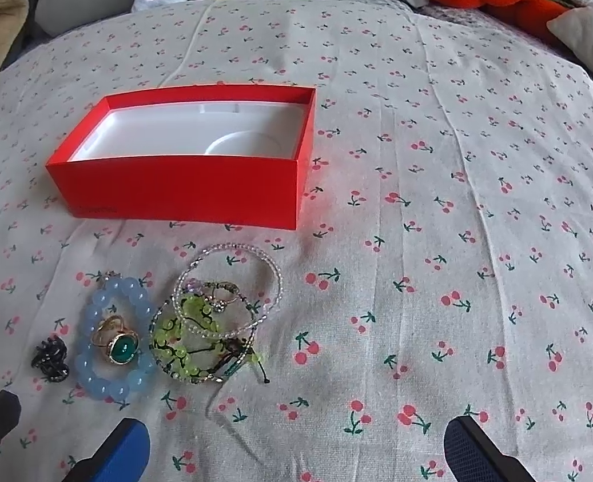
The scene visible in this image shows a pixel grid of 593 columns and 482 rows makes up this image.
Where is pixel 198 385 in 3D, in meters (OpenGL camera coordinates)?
(-0.050, -0.071, -0.161)

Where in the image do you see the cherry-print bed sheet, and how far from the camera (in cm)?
[469, 261], 21.0 cm

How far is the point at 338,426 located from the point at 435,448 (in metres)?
0.049

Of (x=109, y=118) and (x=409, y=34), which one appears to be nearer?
(x=109, y=118)

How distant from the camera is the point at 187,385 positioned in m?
0.161

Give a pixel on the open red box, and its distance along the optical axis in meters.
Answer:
(188, 186), 0.208 meters

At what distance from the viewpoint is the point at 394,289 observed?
0.639ft

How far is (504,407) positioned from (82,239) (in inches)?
11.57

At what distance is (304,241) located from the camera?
0.219 m

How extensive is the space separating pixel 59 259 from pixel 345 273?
19.9 cm

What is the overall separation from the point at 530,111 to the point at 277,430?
1.481 ft

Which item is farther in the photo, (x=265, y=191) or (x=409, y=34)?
(x=409, y=34)

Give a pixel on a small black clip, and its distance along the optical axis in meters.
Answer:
[51, 361], 0.160 meters

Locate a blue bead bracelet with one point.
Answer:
[84, 362]

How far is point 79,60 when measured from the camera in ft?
1.350

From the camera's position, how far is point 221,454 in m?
0.135

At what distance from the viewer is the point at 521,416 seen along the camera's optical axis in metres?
0.145

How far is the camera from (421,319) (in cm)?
18.5

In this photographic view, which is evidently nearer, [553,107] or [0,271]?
[0,271]

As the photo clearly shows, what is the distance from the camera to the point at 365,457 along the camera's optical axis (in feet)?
0.437

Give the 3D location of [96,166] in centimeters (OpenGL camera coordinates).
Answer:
(-12.8, 5.5, -20.0)
